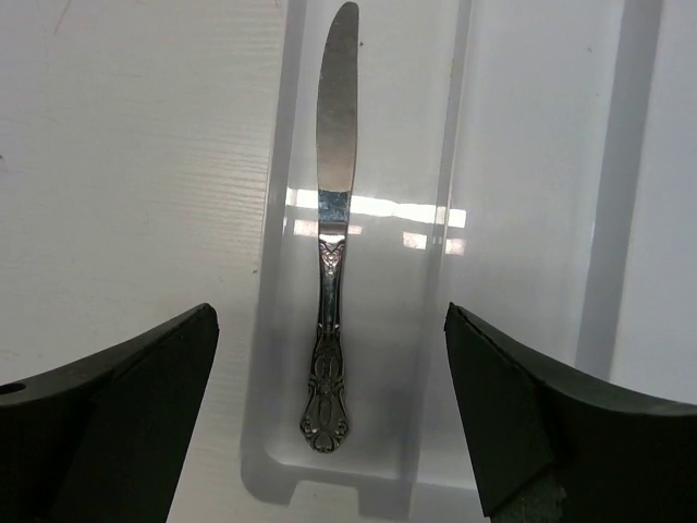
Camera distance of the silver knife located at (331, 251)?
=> 21.9 cm.
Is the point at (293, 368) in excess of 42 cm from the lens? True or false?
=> False
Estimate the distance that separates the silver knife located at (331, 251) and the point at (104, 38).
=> Around 16.4 cm, point to point.
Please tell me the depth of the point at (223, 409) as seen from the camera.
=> Its depth is about 22.9 cm.
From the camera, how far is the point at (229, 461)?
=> Around 23.1 cm.
